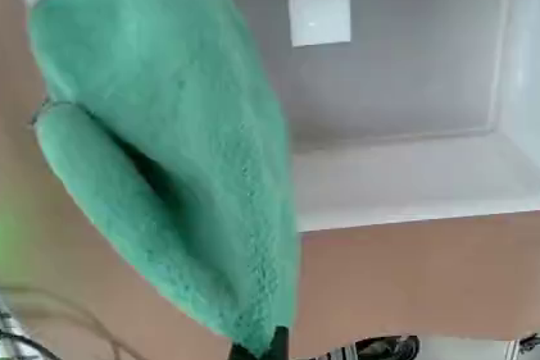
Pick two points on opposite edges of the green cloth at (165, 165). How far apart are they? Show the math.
Real size ~ 8.1 cm
Endpoints: (76, 201), (282, 119)
Size in pixels = sqrt((282 - 76)**2 + (201 - 119)**2) = 222 px
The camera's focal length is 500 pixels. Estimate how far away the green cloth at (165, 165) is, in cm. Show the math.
Distance from the camera = focal length * real size / size in pixels = 500 * 8.1 / 222 = 18.2 cm
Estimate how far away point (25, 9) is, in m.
0.37
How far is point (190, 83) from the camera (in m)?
0.17
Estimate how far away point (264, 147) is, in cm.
18.2
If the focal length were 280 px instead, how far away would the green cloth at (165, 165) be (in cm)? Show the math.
Distance from the camera = focal length * real size / size in pixels = 280 * 8.1 / 222 = 10.2 cm
